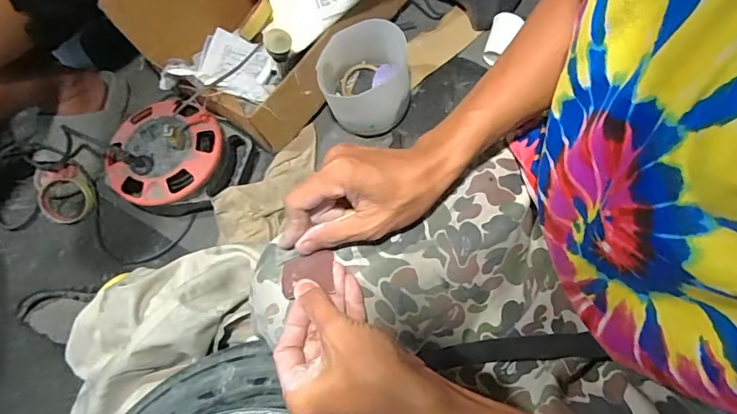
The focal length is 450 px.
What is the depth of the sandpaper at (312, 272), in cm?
38.5
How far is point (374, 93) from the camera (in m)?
0.770
